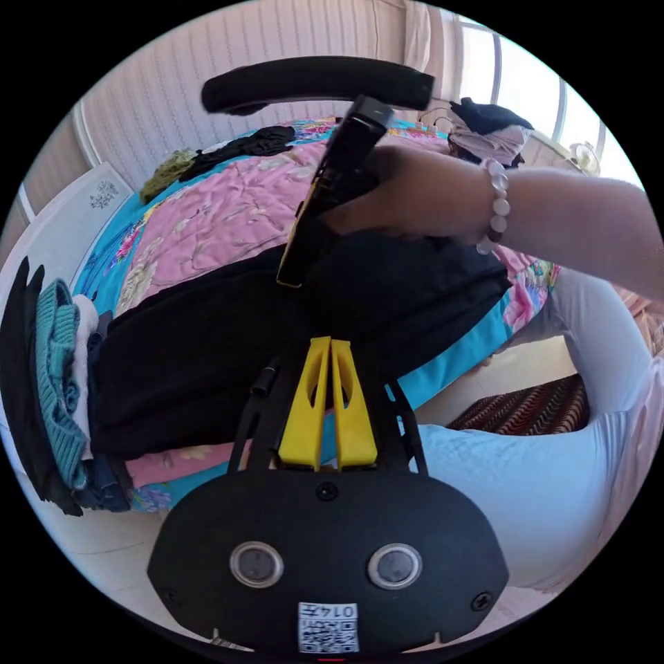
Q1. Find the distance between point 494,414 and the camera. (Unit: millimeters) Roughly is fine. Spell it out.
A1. four hundred seventy-two millimetres

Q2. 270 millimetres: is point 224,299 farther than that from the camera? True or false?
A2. false

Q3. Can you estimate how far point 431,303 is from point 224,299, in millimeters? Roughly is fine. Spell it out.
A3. two hundred forty-one millimetres

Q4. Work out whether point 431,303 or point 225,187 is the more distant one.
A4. point 225,187

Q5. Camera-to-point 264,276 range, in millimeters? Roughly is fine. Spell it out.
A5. two hundred seventeen millimetres

